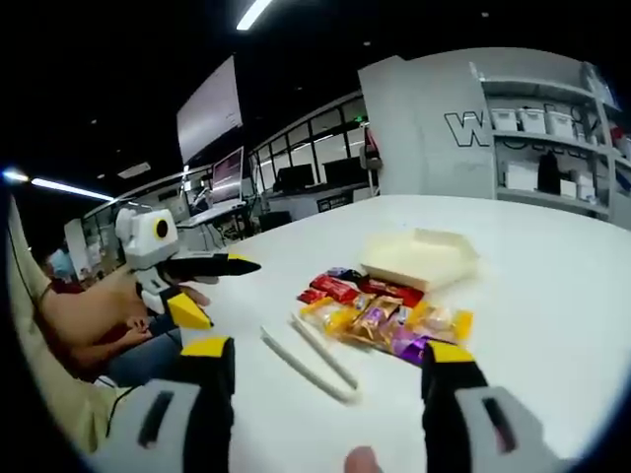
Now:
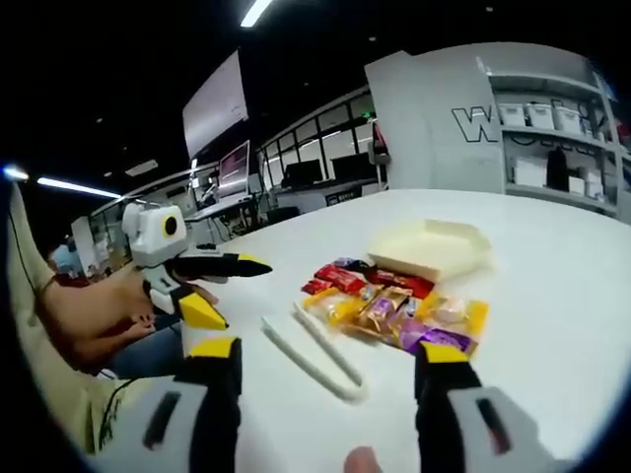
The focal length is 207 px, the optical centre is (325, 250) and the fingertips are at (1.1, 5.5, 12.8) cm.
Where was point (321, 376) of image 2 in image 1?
[319, 381]
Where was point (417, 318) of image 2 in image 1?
[407, 326]
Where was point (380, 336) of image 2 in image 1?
[373, 343]
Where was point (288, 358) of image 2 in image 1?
[287, 364]
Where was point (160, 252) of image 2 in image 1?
[152, 255]
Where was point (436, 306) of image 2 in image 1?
[425, 315]
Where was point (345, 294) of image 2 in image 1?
[339, 303]
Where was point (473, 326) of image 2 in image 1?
[460, 334]
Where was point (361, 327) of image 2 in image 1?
[355, 335]
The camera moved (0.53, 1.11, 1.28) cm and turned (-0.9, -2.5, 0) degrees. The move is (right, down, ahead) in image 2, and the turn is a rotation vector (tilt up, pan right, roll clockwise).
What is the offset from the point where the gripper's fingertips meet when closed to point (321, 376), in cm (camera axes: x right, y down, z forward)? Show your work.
In image 1: (319, 381)
Lens distortion: too large to triangulate
Depth ≈ 15.0 cm
Right of the camera ≈ -0.3 cm
Down from the camera ≈ 10.6 cm
Offset = (right, down, depth) - fingertips = (-0.3, 10.6, 15.0) - (1.1, 5.5, 12.8) = (-1.4, 5.1, 2.2) cm
Between the fingers? no
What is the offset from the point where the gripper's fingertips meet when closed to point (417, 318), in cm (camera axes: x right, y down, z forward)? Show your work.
In image 1: (407, 326)
Lens distortion: too large to triangulate
Depth ≈ 17.6 cm
Right of the camera ≈ 8.8 cm
Down from the camera ≈ 6.6 cm
Offset = (right, down, depth) - fingertips = (8.8, 6.6, 17.6) - (1.1, 5.5, 12.8) = (7.7, 1.1, 4.8) cm
Between the fingers? no
